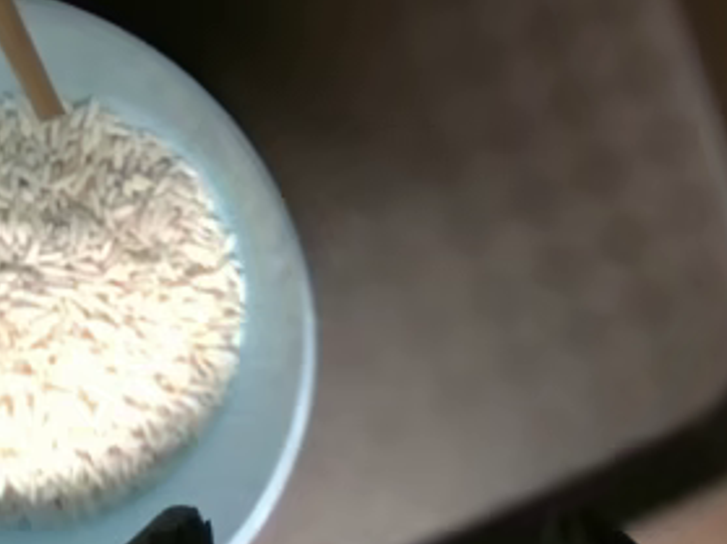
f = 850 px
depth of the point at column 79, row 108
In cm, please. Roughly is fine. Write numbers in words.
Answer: seventeen centimetres
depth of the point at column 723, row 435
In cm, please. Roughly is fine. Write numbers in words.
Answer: twenty-one centimetres
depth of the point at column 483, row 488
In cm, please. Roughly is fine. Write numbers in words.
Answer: twenty-one centimetres
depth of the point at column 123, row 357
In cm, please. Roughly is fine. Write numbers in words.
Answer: eighteen centimetres
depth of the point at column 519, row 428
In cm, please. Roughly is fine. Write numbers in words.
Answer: twenty-one centimetres
